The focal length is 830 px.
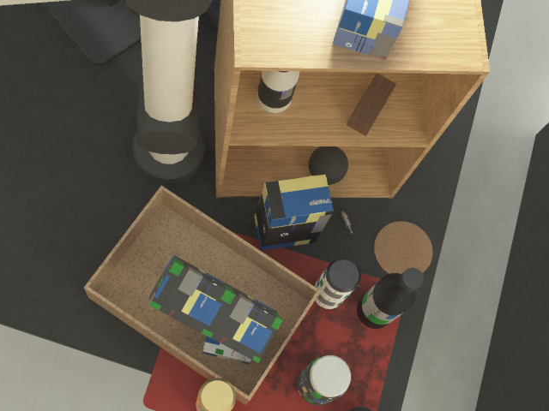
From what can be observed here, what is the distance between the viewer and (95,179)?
137.3 cm

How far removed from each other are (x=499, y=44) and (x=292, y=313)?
126.9 centimetres

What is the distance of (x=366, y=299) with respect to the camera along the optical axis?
128.4 centimetres

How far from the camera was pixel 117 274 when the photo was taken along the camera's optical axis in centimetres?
132.3

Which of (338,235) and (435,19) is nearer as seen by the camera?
(435,19)

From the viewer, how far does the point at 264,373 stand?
1229mm

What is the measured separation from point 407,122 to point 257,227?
310 mm

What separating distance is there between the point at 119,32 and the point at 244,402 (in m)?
0.674

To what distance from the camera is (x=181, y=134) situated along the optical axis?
1.206 m

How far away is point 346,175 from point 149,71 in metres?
0.466

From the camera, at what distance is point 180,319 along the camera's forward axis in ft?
3.905

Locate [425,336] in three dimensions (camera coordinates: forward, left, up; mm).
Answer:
(1994, -361, -316)

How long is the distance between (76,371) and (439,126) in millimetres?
1108

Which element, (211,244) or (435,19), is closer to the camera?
(435,19)

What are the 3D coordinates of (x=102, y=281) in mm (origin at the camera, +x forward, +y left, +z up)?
(1304, 272, -120)

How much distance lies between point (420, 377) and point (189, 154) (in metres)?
0.911

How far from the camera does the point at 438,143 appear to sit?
1465 mm

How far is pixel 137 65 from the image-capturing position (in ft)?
4.747

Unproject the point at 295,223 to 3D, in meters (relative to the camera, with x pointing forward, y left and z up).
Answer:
(1.247, -0.032, -0.028)

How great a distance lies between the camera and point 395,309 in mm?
1210
